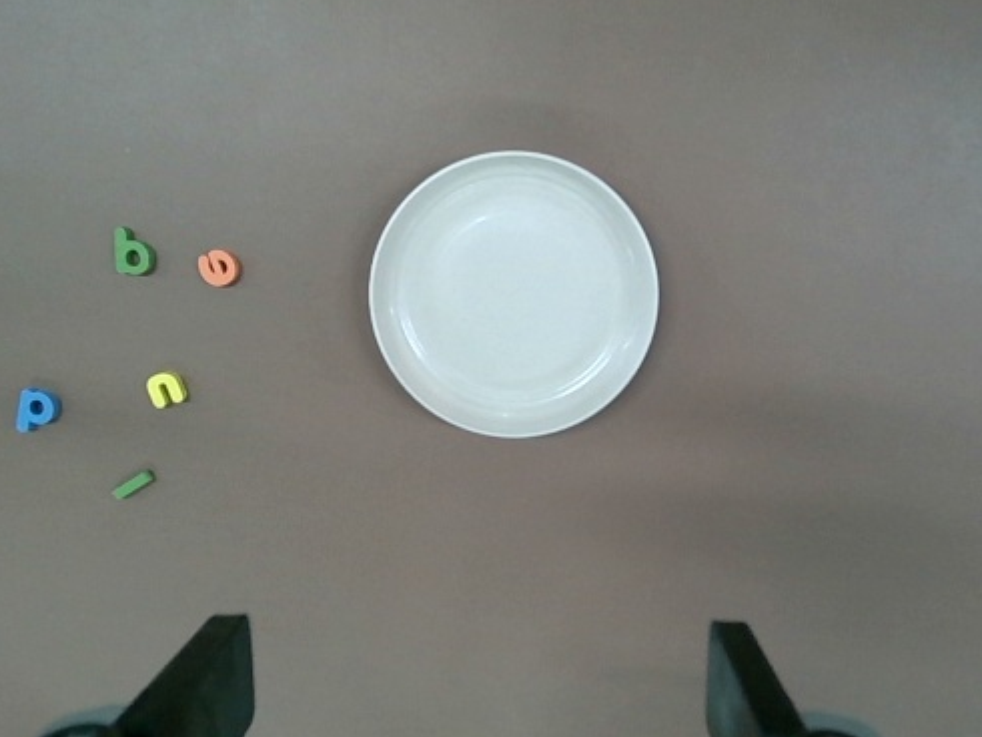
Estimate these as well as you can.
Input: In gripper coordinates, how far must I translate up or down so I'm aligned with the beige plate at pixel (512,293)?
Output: Move the gripper 5.8 centimetres up.
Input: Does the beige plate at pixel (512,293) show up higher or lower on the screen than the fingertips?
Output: The beige plate at pixel (512,293) is higher in the picture.
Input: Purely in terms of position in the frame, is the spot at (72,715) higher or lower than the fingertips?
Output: In the frame, the spot at (72,715) appears lower than the fingertips.
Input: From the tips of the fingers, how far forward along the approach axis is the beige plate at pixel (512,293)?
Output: That'd be 39.7 centimetres.
